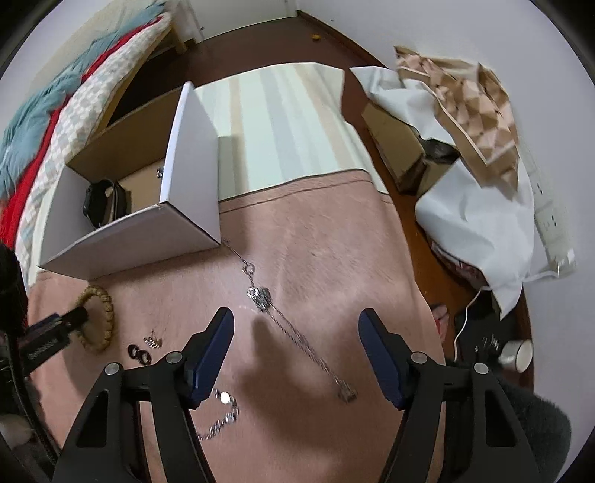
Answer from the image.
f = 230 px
[request] How far is the white bag at (476, 223) located from the spot at (285, 277)?
(1) 1.091 m
(2) 0.507 m
[reply] 2
[request] Answer this for the image: the spot at (285, 277) closer to the camera than the white bag at (476, 223)?
(1) Yes
(2) No
[reply] 1
[request] Depth reading at the spot at (277, 311)?
(1) 0.084 m
(2) 0.255 m
(3) 0.147 m
[reply] 3
[request] Please report the distance between the lens and the spot at (182, 142).
(1) 0.208 m
(2) 0.115 m
[reply] 2
